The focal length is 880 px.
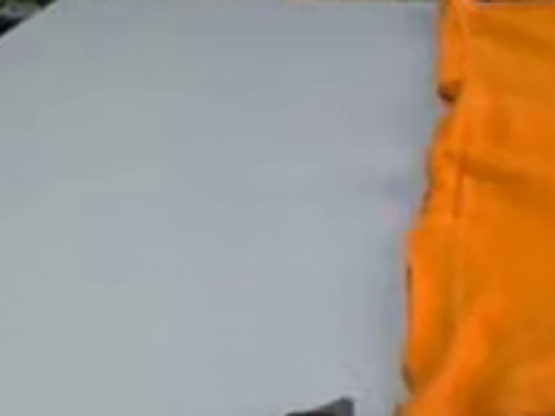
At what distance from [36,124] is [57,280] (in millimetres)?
151

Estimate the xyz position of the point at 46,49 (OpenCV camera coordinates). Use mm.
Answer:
(-132, -93, 550)

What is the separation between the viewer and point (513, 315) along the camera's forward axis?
26.7 cm

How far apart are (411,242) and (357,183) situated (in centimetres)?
6.7

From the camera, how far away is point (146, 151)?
0.409 m

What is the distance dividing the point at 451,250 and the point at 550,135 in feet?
0.386

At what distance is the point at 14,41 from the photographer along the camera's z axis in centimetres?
56.8

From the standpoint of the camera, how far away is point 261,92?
0.467 m

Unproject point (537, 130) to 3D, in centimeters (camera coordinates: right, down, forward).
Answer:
(11.9, -3.6, 38.9)

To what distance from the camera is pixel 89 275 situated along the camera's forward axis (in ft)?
1.028

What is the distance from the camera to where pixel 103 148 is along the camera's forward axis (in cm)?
41.1

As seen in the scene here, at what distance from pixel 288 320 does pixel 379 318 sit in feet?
0.093

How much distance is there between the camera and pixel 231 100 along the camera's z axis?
46.1 centimetres

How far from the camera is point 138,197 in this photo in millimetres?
366

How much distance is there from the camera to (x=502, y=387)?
0.764ft

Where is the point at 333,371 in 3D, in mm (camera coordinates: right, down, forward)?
(17, 47, 253)

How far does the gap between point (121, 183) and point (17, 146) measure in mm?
69

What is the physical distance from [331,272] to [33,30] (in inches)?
13.93
